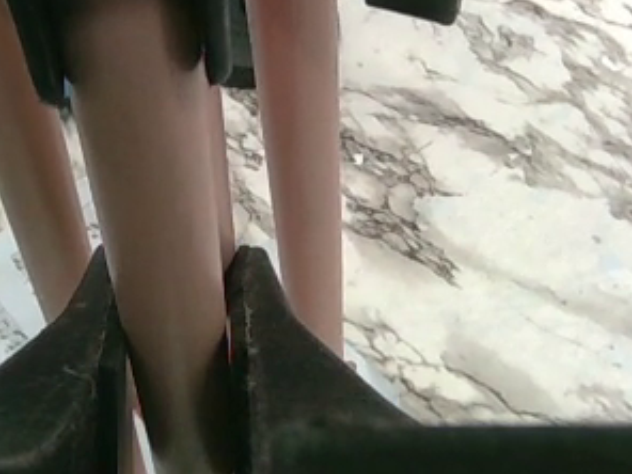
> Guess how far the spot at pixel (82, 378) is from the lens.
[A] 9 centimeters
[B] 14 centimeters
A
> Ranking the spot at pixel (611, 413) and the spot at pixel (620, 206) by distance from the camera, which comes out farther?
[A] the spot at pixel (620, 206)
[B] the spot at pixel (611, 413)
A
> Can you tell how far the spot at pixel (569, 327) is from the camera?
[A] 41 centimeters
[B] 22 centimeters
A
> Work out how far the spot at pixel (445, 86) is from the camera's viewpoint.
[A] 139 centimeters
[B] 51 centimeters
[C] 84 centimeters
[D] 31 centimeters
B
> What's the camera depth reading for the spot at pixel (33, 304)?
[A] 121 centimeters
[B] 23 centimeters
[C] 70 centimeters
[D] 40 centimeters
D
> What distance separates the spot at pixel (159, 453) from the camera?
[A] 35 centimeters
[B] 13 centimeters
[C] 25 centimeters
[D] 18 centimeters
B
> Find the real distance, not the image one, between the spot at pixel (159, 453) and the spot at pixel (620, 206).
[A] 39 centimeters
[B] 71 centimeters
A
